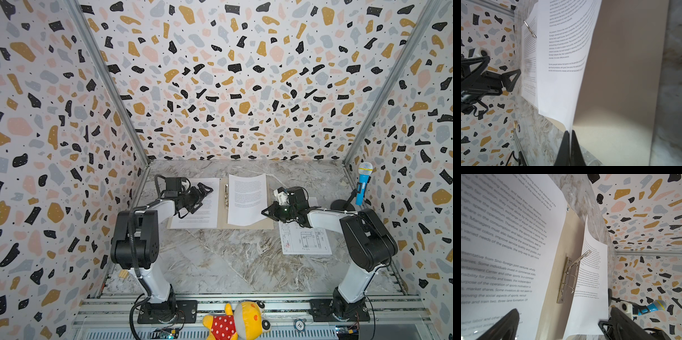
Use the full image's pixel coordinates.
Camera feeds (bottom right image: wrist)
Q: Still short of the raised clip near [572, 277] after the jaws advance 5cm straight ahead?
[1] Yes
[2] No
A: [1] Yes
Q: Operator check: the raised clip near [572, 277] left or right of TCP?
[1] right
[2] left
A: [1] right
